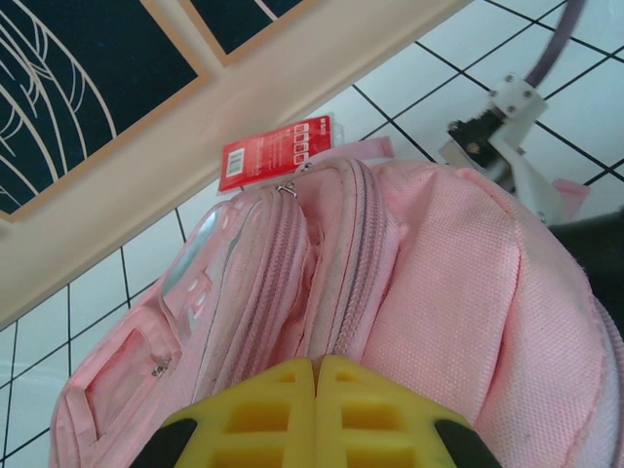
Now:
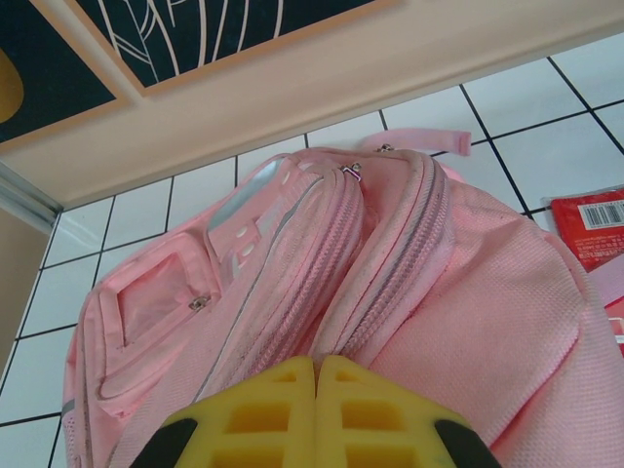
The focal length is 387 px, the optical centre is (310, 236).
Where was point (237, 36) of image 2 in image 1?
[78, 146]
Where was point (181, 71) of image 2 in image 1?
[40, 190]
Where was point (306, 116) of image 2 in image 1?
[174, 191]
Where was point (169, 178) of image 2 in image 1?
[65, 287]
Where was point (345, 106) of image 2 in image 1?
[205, 172]
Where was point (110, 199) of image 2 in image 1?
[14, 325]
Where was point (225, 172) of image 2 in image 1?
[114, 264]
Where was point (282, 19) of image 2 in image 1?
[113, 121]
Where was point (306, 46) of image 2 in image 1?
[146, 135]
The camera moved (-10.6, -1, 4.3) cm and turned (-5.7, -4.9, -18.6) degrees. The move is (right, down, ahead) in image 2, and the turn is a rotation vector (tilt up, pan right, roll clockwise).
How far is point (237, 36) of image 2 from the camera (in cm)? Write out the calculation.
In image 1: (78, 146)
Lens distortion: small
Corrected for the turn = (78, 146) rotated by (5.7, 4.9, 18.6) degrees = (159, 45)
Shift in x = 159 - 237 = -78 px
Pixels from centre = 159 - 310 = -151 px
Depth = (focal length * move right - pixels from centre * move ahead) / shift = (387 * (-10.6) - (-151) * 4.3) / (-78) = (-4102.2 - (-649.3)) / (-78) = -3452.9 / (-78) = 44.3 cm
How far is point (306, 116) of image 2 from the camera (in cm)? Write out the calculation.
In image 1: (174, 191)
Lens distortion: small
Corrected for the turn = (174, 191) rotated by (5.7, 4.9, 18.6) degrees = (234, 118)
Shift in x = 234 - 306 = -72 px
Pixels from centre = 234 - 310 = -76 px
Depth = (focal length * move right - pixels from centre * move ahead) / shift = (387 * (-10.6) - (-76) * 4.3) / (-72) = (-4102.2 - (-326.8)) / (-72) = -3775.4 / (-72) = 52.4 cm
